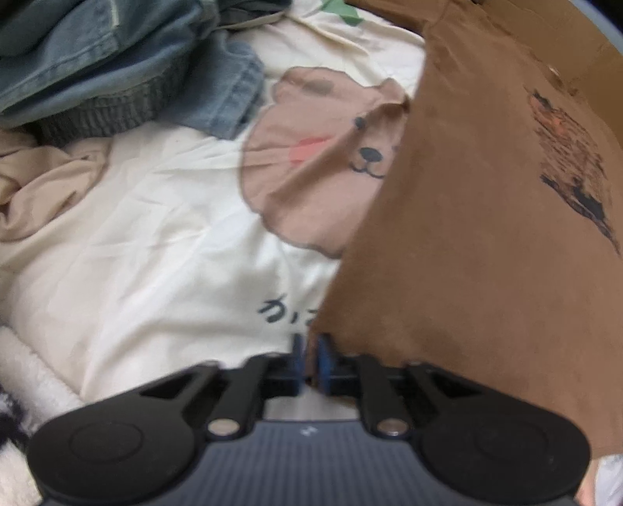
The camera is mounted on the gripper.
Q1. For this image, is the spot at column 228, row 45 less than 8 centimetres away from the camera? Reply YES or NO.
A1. NO

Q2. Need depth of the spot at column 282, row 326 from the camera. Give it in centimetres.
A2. Around 14.6 centimetres.

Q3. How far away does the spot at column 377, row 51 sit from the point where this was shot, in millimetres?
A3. Looks like 222 millimetres.

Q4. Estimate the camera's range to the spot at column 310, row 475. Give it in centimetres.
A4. About 4.5 centimetres.

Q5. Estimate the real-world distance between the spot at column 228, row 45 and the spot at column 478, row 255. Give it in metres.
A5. About 0.238 metres.

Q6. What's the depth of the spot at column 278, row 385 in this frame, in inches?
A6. It's 3.5 inches away.

